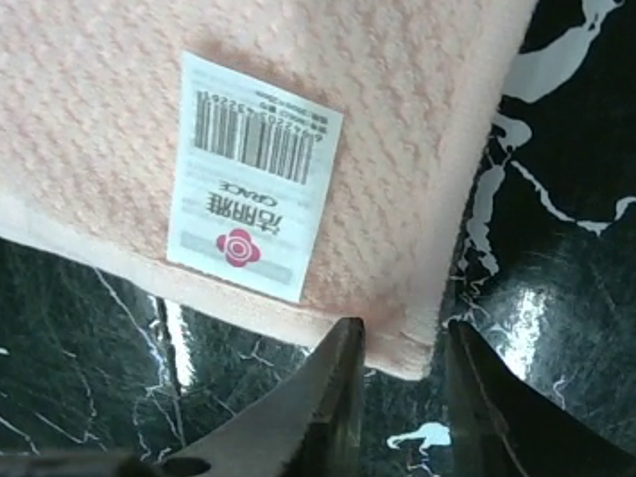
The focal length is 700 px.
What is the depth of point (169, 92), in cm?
13.0
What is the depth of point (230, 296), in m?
0.156
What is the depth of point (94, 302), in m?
0.185
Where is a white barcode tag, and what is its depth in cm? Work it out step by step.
Location: (253, 176)
Endpoints: (176, 161), (325, 198)
Span in pixels = √((325 − 176)² + (198 − 161)²) = 154 px
Actual span ≈ 3.1 cm
Depth = focal length × actual span / span in pixels = 700 × 3.1 / 154 = 14.1 cm
